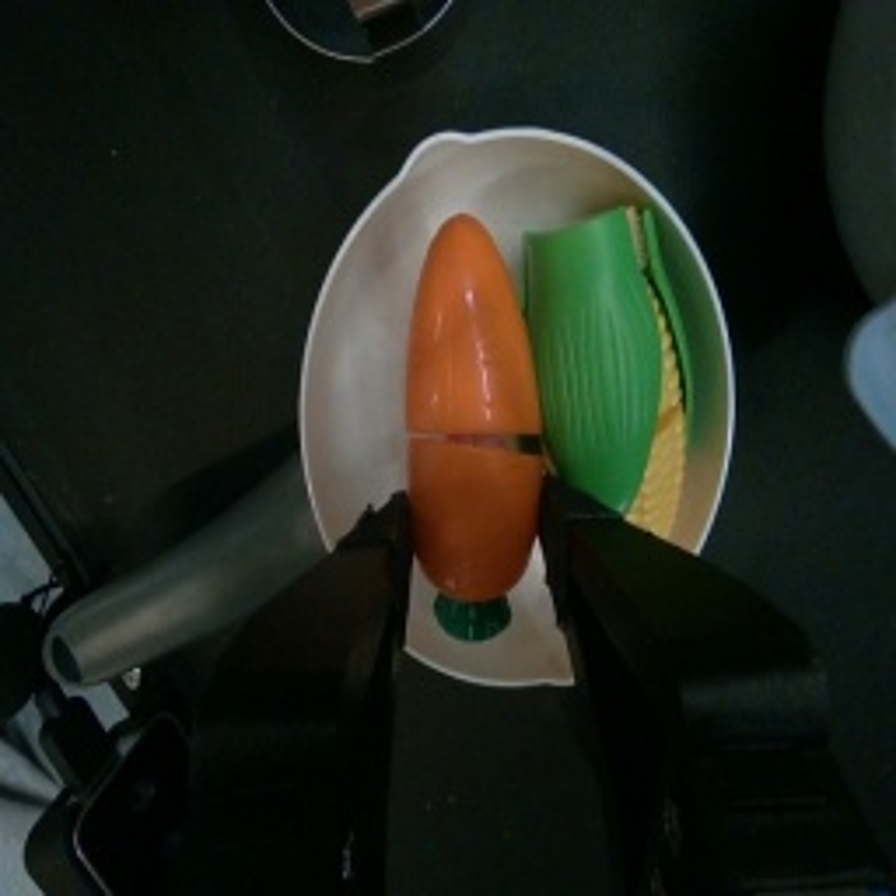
1. Suppose the orange carrot at (474, 407) is centered in the frame; which way should the camera turn to center the green-husked corn cob at (624, 334) instead, right or left?
right
2. After rotating the photo 90 degrees clockwise, is the green-husked corn cob at (624, 334) lower or higher than the orange carrot at (474, 407)?
lower
